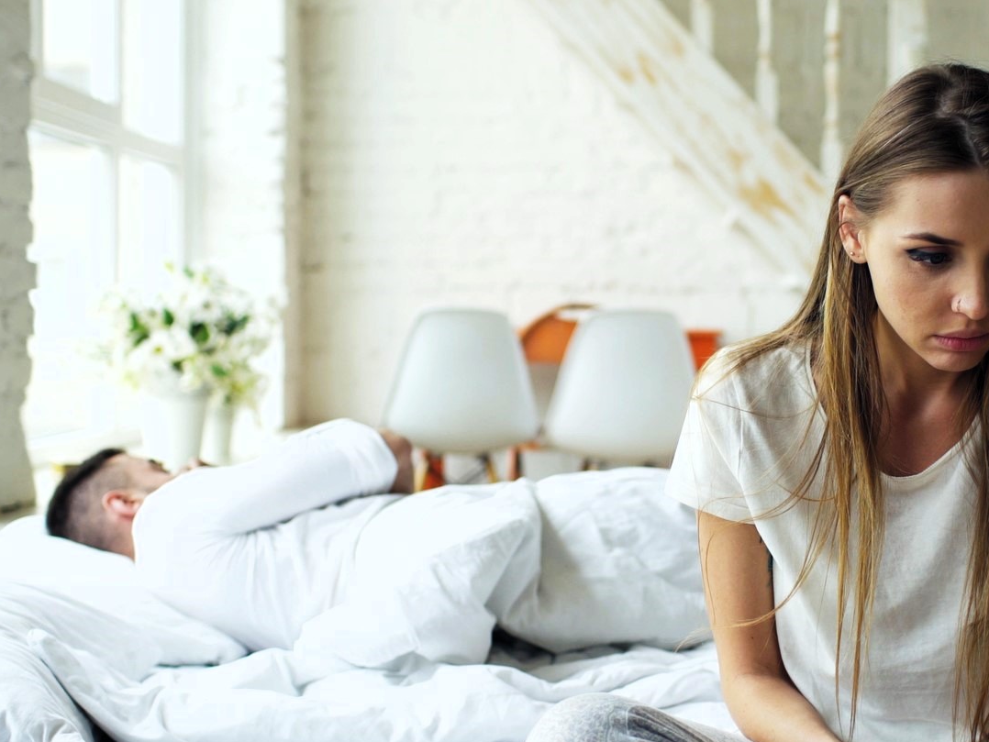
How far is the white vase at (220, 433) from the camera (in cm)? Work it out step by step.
Endpoints: (221, 400), (214, 465)
Physical span ~ 15.8 cm
Apparent span = sqrt((221 - 214)**2 + (465 - 400)**2) = 65 px
Focal length ~ 1270 px
Distance = focal length * physical span / apparent span = 1270 * 15.8 / 65 = 308.7 cm
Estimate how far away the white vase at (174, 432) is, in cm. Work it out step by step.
Endpoints: (175, 382), (175, 472)
Physical span ~ 20.7 cm
Apparent span = 472 - 382 = 90 px
Distance = focal length * physical span / apparent span = 1270 * 20.7 / 90 = 292.1 cm
